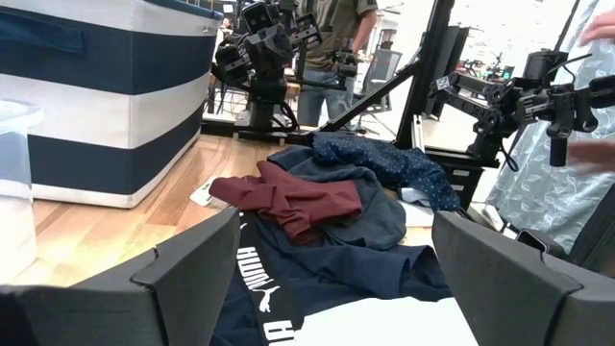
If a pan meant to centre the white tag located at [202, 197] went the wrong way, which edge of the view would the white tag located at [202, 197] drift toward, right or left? left
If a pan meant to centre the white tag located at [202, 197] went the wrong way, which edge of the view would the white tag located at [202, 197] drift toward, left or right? left
